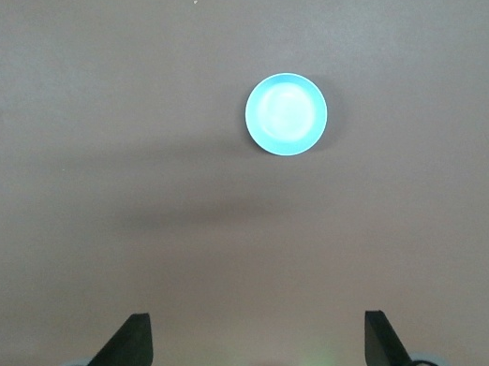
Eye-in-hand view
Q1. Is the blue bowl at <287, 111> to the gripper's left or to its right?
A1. right

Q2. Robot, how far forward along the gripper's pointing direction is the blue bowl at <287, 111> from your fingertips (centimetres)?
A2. about 42.6 centimetres

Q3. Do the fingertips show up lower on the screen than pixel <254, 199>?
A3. yes

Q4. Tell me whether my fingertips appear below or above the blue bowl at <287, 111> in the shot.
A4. below

